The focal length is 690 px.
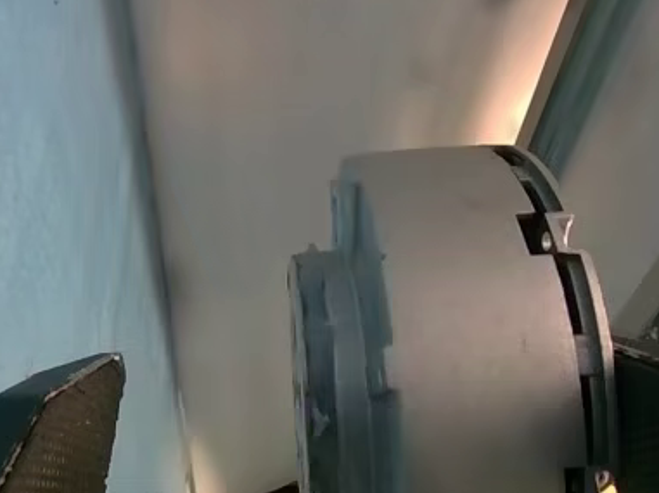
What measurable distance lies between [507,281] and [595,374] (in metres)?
0.016

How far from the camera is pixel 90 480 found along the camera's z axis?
9.0 centimetres

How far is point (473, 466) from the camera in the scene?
8.6 centimetres

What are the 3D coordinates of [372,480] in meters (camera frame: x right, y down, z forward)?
(0.006, 0.034, 0.099)

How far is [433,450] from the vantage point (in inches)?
3.37

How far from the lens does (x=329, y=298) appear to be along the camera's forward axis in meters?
0.103

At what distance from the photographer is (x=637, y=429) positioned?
0.277ft

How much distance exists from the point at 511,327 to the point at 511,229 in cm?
1.6

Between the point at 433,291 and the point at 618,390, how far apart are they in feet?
0.087

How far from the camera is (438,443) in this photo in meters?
0.086

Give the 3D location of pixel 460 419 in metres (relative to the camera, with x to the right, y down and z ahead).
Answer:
(0.016, 0.022, 0.086)

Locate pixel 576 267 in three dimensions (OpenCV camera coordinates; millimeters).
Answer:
(33, 3, 95)

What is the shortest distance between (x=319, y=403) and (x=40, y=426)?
0.129ft

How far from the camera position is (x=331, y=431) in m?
0.099

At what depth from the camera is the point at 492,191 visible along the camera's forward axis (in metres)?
0.104

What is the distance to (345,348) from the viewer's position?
96mm

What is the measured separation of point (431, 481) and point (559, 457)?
17mm
